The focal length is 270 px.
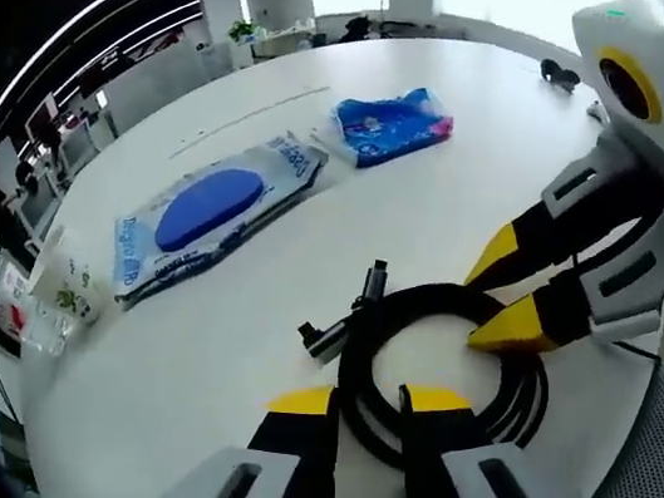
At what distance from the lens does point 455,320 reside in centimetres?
13.5

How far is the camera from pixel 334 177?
23.0 cm

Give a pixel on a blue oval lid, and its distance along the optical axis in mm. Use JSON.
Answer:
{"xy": [210, 211], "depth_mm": 209}

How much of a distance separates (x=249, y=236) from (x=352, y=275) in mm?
89

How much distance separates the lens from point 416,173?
0.723 feet

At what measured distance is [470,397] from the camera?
0.350ft

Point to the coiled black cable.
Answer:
(442, 368)

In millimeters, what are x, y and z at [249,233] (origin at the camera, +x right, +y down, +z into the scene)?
(-65, -13, 201)

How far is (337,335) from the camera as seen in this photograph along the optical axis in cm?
13.1

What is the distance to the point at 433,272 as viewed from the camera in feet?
0.513

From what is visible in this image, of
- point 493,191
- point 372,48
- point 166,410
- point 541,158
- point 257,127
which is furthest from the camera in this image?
point 372,48

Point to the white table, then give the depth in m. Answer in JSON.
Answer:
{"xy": [437, 217], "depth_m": 0.185}

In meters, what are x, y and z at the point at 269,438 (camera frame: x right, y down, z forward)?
(-0.021, 0.056, 0.064)

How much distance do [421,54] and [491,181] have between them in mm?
660

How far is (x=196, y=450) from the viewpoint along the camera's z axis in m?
0.105

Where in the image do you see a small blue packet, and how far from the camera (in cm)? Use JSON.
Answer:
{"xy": [393, 126], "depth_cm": 25.8}

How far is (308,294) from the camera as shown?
0.525ft

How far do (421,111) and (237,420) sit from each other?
334mm

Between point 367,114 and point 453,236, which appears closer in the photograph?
point 453,236

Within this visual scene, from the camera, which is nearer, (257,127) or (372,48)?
(257,127)

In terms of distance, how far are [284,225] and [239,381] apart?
11.7cm
